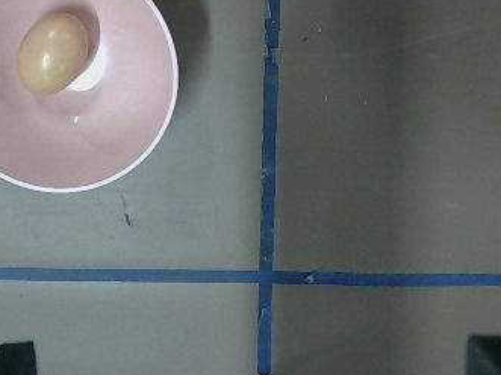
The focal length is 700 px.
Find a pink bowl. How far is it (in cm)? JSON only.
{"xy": [71, 141], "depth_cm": 47.7}
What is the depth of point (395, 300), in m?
0.521
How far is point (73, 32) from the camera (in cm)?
45.8
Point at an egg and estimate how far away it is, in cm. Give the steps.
Pixel: (55, 50)
Opposite edges: (23, 83), (82, 24)
Span in the image = sqrt((82 - 23)^2 + (83 - 24)^2) = 83 px
Real span ≈ 5.5 cm
Distance = focal length * real span / span in the image = 700 * 5.5 / 83 = 46.4 cm
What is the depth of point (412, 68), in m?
0.486
